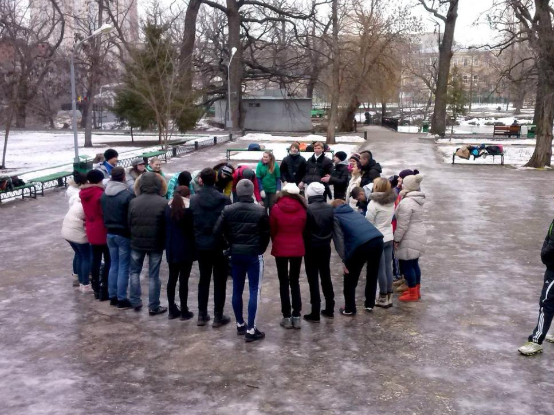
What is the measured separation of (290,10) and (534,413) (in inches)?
1385

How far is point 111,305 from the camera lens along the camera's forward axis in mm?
7463

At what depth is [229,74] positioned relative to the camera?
35658 mm

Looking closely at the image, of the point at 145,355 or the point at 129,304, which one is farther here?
the point at 129,304

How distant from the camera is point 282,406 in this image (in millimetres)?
5001

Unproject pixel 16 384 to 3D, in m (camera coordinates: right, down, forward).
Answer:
(-2.36, 1.60, 5.49)

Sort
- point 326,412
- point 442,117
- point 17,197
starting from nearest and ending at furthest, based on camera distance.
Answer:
point 326,412
point 17,197
point 442,117

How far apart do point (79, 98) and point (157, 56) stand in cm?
440

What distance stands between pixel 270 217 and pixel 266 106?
37.1 meters

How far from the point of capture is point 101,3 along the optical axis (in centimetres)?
2944

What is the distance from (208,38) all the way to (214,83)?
15.1ft

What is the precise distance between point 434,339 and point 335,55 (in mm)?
25930

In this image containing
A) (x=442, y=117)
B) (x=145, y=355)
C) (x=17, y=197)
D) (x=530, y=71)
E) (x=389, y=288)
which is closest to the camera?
(x=145, y=355)

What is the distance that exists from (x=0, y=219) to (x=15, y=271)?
4395 millimetres

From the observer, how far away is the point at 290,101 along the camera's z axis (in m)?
41.6

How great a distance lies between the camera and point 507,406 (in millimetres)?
4910

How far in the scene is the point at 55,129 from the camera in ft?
149

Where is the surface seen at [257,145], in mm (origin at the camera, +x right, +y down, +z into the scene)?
(-454, -1452, 13874)

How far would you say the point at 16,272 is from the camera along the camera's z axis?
8.99m

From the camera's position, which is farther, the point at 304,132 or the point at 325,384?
the point at 304,132

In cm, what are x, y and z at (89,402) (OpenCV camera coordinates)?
(-159, 166, 513)

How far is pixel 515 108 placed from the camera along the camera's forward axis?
75.2 m

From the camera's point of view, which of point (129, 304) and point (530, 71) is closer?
point (129, 304)
